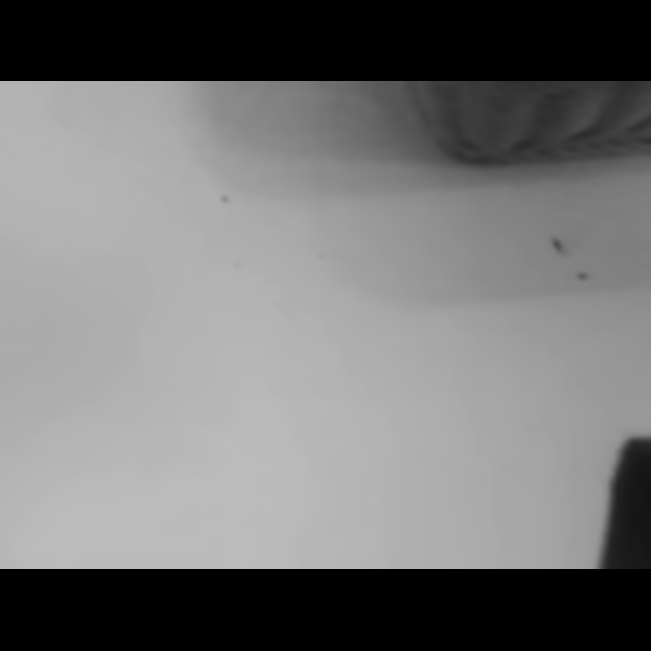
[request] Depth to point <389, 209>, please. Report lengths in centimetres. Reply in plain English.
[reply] Somewhere near 43.6 centimetres.
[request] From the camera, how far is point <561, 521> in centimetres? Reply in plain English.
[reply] The depth is 37.1 centimetres.
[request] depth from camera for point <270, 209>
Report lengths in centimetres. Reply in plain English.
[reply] I'd say 43.3 centimetres.
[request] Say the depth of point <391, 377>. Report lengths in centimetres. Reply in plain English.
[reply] The camera is 39.5 centimetres from point <391, 377>.
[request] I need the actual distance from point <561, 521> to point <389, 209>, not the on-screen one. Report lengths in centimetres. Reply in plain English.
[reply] I get 12.8 centimetres.
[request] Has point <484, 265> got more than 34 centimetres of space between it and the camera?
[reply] Yes
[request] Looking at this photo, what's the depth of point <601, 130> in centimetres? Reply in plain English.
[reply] About 43.4 centimetres from the camera.
